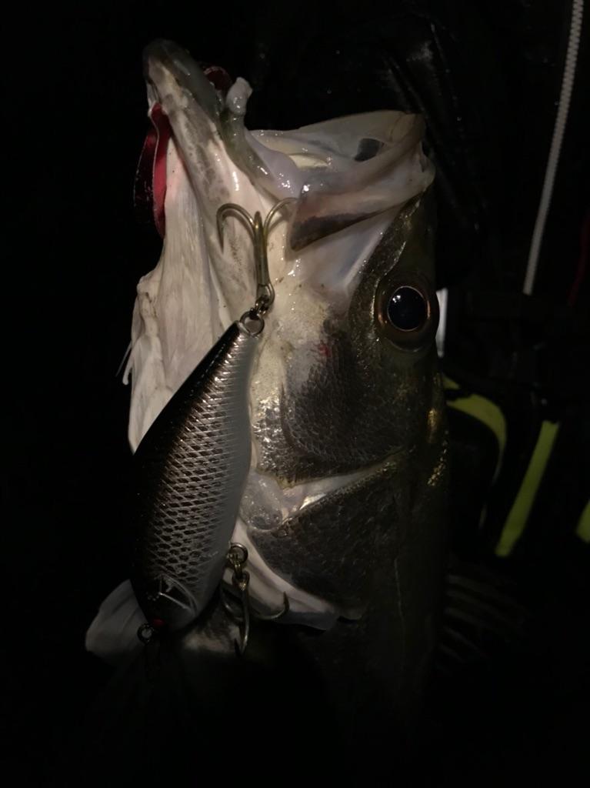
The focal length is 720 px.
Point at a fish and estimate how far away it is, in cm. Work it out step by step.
Location: (307, 388)
Edges: (241, 78), (362, 746)
Size in the image = √((362 − 241)² + (746 − 78)²) = 679 px
True size ≈ 18.6 cm
Distance = focal length × true size ÷ size in the image = 720 × 18.6 ÷ 679 = 19.7 cm
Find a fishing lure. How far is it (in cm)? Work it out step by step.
Location: (198, 466)
Edges: (148, 640), (258, 215)
Size in the image = √((258 − 148)² + (640 − 215)²) = 439 px
True size ≈ 11.3 cm
Distance = focal length × true size ÷ size in the image = 720 × 11.3 ÷ 439 = 18.5 cm
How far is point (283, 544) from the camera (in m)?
0.201
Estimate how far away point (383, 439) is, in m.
0.206
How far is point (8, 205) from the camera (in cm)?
27.2
